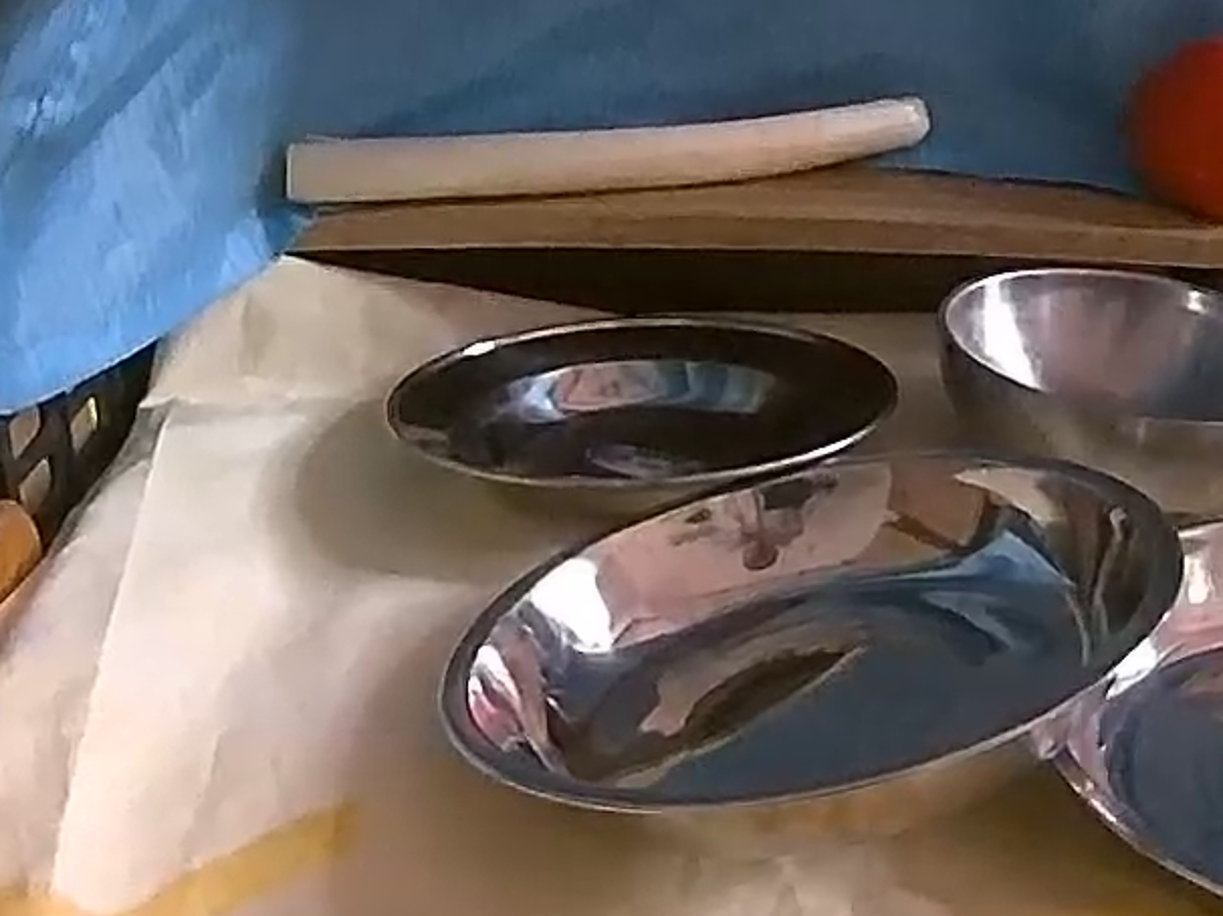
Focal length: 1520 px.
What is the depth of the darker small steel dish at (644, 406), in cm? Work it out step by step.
Real span: about 16.2 cm
Opposite edges: (391, 427), (896, 398)
Span in pixels = sqrt((896 - 391)^2 + (427 - 398)^2) = 506 px
Distance = focal length * real span / span in pixels = 1520 * 16.2 / 506 = 48.7 cm
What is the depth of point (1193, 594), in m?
0.394
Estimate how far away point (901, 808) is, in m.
0.315
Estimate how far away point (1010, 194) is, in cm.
53.9
